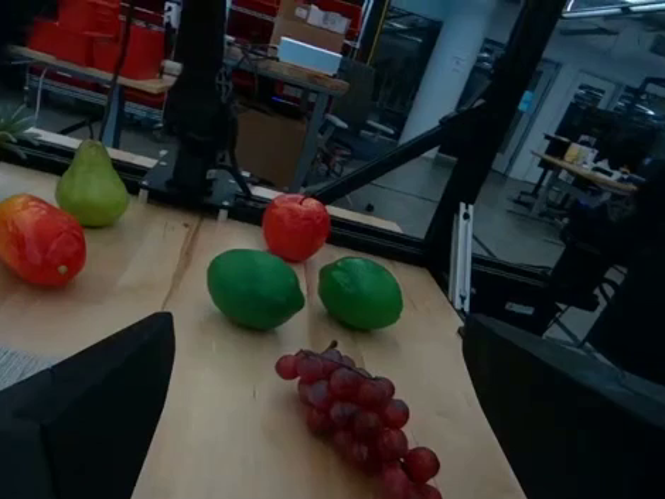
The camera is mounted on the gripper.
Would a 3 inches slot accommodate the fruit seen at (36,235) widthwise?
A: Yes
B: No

A: Yes

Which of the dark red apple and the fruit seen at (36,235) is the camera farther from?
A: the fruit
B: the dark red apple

B: the dark red apple

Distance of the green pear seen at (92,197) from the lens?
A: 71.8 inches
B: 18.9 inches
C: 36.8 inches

B: 18.9 inches

